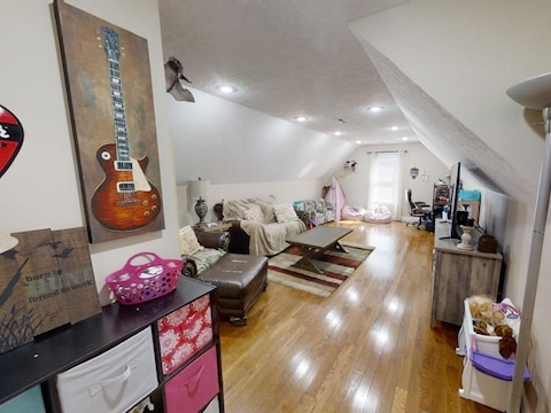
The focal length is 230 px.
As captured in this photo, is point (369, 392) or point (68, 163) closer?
point (68, 163)

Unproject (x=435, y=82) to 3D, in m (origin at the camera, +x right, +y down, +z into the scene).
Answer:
(0.85, -0.65, 1.12)

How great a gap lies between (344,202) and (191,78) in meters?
5.76

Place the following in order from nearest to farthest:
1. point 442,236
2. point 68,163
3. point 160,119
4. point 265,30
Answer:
1. point 68,163
2. point 160,119
3. point 265,30
4. point 442,236

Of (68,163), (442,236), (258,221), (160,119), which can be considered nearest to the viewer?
(68,163)

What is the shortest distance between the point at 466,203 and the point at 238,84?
3.49 meters

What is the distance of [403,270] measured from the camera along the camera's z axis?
10.5ft

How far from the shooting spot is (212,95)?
2790 millimetres

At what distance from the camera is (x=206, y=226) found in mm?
3740

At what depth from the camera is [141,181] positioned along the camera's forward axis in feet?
3.63

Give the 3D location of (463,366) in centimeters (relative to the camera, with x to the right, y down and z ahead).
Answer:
(141, 119, 157)

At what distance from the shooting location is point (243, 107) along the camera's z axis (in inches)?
123

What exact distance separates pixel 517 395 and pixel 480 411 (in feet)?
1.48

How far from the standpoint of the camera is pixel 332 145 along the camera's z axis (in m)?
5.55

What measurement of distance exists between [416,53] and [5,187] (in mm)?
1757

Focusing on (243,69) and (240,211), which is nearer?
(243,69)

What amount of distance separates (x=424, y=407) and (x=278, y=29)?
8.18 feet

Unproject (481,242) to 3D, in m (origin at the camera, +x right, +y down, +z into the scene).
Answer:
(1.78, 0.31, 1.78)

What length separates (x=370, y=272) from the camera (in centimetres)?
320

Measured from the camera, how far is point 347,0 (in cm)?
115

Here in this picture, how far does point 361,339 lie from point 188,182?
3.22 m

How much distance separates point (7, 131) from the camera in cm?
81

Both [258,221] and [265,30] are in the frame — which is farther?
[258,221]
